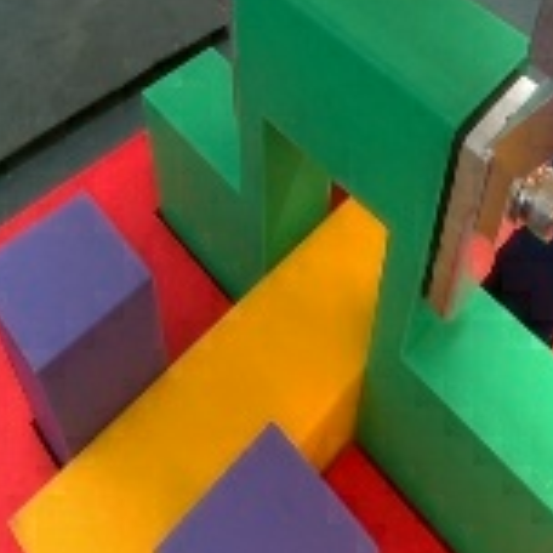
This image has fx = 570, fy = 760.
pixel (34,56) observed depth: 31 cm
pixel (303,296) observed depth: 17 cm
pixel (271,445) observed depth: 11 cm
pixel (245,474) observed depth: 11 cm
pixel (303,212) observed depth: 18 cm
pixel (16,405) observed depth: 18 cm
